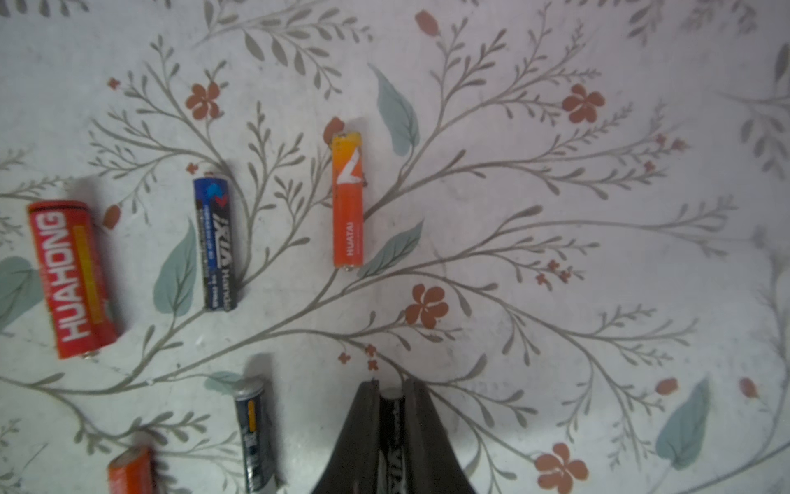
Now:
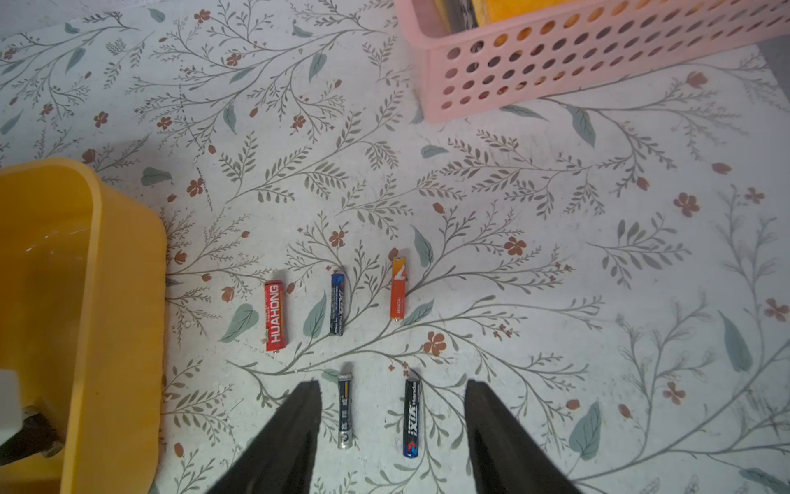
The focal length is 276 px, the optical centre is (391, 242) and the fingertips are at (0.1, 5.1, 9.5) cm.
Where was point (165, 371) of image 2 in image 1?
out of view
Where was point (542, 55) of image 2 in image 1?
out of view
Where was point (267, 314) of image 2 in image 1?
[45, 279]
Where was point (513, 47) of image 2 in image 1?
out of view
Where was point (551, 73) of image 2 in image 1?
out of view
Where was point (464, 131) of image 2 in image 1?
out of view
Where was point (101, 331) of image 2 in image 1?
out of view
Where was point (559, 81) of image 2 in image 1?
out of view
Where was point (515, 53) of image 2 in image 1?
out of view
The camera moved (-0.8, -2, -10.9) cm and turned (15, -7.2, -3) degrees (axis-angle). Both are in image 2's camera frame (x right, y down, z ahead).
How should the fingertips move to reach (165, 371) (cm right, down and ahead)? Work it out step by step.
Same point in image 1: out of view, so can't triangulate
Depth ≈ 21.4 cm
Right of the camera ≈ -17.5 cm
Down from the camera ≈ 9.4 cm
Offset = (right, down, depth) - fingertips = (-17.5, 9.4, 21.4) - (0.1, 5.1, 9.5) = (-17.6, 4.3, 11.9) cm
Between the fingers? no
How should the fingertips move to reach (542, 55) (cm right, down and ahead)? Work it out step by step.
Same point in image 1: out of view, so can't triangulate
Depth ≈ 19.1 cm
Right of the camera ≈ 10.4 cm
Down from the camera ≈ -12.0 cm
Offset = (right, down, depth) - fingertips = (10.4, -12.0, 19.1) - (0.1, 5.1, 9.5) = (10.3, -17.1, 9.6) cm
Between the fingers? no
